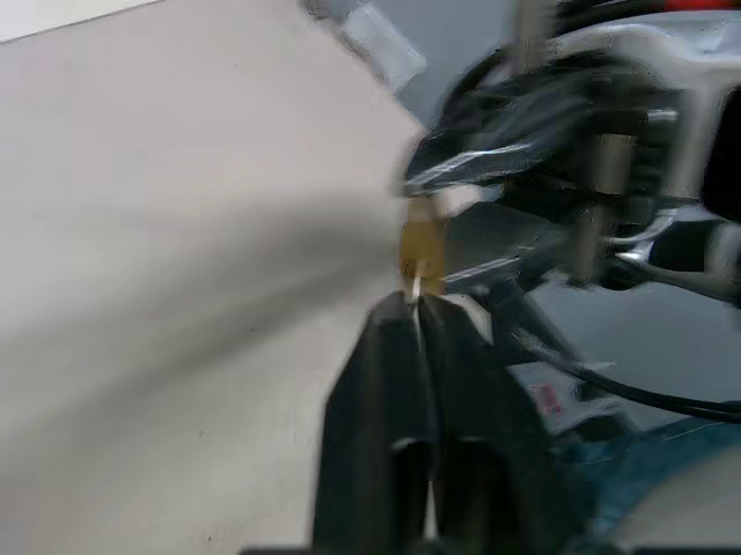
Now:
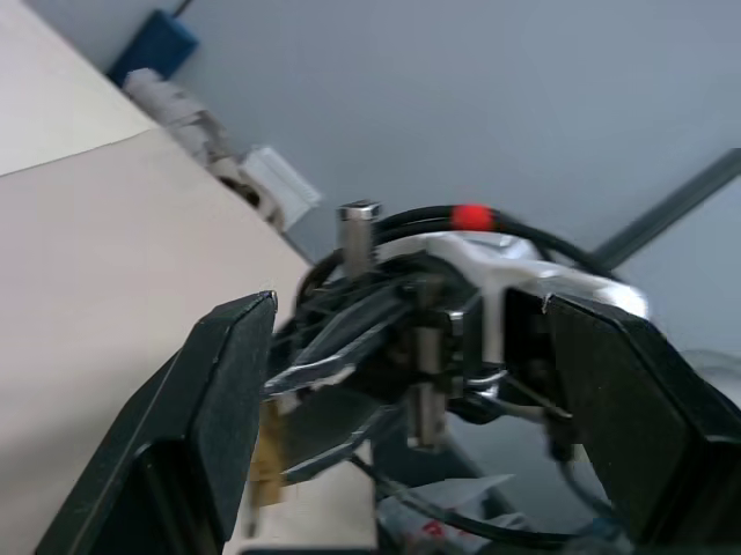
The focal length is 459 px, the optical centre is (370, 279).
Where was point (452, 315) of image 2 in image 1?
moved
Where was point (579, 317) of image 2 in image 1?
on the gripper
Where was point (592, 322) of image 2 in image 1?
on the gripper
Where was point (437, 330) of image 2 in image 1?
moved
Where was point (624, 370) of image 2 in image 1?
on the gripper
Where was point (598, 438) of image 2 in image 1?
on the gripper
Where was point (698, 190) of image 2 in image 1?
out of view
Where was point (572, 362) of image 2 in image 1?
on the gripper
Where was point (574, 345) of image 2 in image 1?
on the gripper
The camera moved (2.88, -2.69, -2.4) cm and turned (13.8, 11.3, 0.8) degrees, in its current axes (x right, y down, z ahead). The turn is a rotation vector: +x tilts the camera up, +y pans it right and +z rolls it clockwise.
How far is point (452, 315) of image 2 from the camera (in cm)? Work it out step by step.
In image 1: it moved, so can't triangulate
Depth ≈ 14.6 cm
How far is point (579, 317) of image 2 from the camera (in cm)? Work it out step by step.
In image 1: it moves with the camera, so can't triangulate
Depth ≈ 9.2 cm
